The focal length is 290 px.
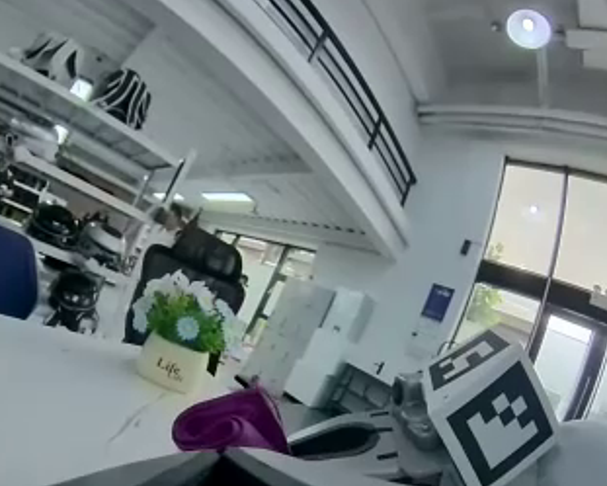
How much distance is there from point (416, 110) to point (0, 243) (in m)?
5.269

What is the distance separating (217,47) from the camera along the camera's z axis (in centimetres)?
178.3

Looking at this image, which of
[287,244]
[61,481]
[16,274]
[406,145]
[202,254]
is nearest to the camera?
[61,481]

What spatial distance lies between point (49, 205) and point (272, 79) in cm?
179.1

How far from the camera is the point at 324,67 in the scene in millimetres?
2882

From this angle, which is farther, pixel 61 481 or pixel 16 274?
pixel 16 274

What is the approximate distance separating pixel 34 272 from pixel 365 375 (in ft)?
12.198

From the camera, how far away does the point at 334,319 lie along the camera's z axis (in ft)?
12.716

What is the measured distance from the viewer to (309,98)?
2429 mm

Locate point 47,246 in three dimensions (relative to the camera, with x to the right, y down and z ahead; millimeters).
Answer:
(-1399, -37, 1259)

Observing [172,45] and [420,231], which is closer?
[172,45]

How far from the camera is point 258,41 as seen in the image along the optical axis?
200.4 cm

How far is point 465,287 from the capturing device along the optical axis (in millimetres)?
3586

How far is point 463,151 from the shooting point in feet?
14.359

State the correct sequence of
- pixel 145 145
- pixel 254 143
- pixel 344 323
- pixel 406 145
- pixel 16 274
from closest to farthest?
pixel 16 274 → pixel 145 145 → pixel 254 143 → pixel 344 323 → pixel 406 145

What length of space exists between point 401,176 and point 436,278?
1471 mm

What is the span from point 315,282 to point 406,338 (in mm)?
1597

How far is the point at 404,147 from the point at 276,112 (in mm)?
2757

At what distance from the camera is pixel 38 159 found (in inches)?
45.40

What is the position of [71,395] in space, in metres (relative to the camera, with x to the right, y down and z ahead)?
(-0.268, 0.176, 0.245)

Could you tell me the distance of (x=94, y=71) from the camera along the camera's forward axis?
2.484 meters

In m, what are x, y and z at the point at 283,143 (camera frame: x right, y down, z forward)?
(-0.181, -1.077, 3.217)

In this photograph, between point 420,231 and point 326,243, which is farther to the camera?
point 326,243
